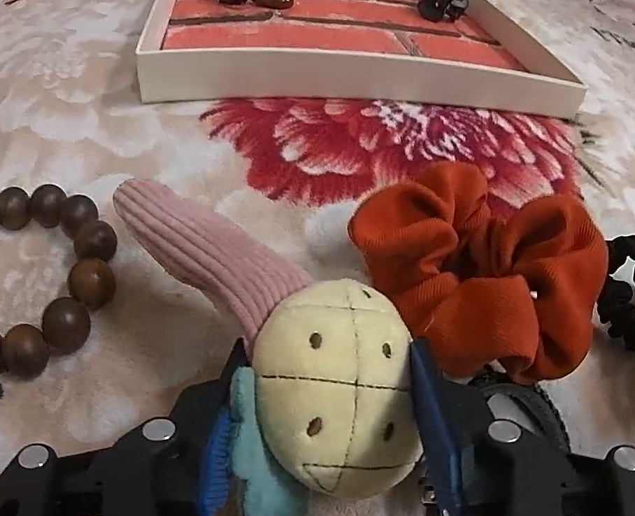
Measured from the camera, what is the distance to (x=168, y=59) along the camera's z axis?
214 mm

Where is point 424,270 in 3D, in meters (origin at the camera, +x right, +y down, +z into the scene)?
(0.037, 0.004, 0.148)

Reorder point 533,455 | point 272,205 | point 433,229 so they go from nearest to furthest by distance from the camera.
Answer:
point 533,455
point 433,229
point 272,205

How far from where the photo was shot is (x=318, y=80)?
24.4 cm

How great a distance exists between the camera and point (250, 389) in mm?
98

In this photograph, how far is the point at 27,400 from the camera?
124mm

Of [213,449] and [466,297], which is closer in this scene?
[213,449]

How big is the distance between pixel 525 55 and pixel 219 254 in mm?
367

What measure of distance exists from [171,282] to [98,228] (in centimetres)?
3.8

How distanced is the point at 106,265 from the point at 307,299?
8.8cm

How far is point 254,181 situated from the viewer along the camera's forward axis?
0.670ft

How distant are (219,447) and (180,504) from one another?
0.019 m

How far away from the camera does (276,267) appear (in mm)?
123

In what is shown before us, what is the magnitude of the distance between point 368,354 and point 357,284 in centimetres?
2.3

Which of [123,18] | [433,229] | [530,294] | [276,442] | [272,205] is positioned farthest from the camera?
[123,18]

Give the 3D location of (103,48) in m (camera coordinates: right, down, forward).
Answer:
(-0.168, -0.160, 0.278)

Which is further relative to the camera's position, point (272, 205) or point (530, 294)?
point (272, 205)

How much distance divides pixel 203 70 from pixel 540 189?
20.9 centimetres

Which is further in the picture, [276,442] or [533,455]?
[276,442]

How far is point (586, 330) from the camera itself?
4.78 inches

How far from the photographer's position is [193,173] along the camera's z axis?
0.664 ft

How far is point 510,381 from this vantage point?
144 millimetres

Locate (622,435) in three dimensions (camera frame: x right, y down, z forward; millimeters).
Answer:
(125, 75, 135)
